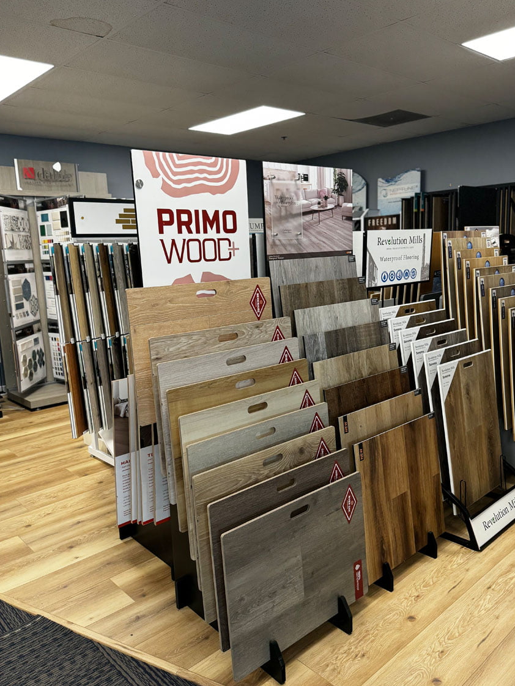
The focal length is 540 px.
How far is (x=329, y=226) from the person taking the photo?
8.08 feet

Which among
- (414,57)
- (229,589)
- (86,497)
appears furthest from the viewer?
(414,57)

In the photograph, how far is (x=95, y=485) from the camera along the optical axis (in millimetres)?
3140

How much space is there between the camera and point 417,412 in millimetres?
2137

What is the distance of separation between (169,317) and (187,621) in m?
1.08

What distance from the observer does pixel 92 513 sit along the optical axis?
2.79 metres

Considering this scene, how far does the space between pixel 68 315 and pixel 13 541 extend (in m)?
1.12

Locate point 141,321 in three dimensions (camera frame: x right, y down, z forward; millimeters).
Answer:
(-385, -72, 1791)

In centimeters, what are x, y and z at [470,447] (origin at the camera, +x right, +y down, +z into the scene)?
(93, 45, 232)

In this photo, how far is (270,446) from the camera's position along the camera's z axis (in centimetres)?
169

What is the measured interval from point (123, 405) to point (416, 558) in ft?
4.31

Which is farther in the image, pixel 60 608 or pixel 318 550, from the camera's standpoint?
pixel 60 608

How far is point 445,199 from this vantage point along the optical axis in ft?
20.2

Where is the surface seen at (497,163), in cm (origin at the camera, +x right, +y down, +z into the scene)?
(275, -205, 606)

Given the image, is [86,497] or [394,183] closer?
[86,497]

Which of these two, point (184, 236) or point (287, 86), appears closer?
point (184, 236)

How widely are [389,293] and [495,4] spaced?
170 cm

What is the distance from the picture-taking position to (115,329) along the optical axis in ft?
9.22

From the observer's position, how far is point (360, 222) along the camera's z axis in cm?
687

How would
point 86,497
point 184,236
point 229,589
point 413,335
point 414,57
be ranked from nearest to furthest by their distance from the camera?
point 229,589, point 184,236, point 413,335, point 86,497, point 414,57

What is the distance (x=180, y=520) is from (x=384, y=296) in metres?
2.21

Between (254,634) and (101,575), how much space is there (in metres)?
0.97

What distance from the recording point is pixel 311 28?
10.2 feet
